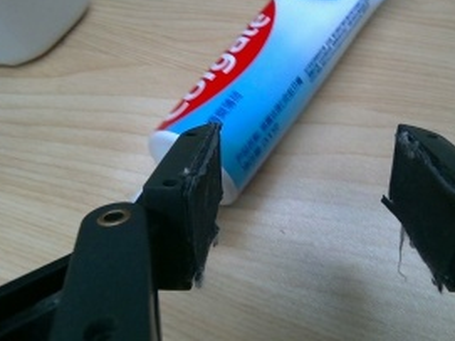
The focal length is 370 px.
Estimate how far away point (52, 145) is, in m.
0.164
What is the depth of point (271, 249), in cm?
13.5
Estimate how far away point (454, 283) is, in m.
0.077
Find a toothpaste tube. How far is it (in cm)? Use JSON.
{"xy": [251, 94], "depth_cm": 13.4}
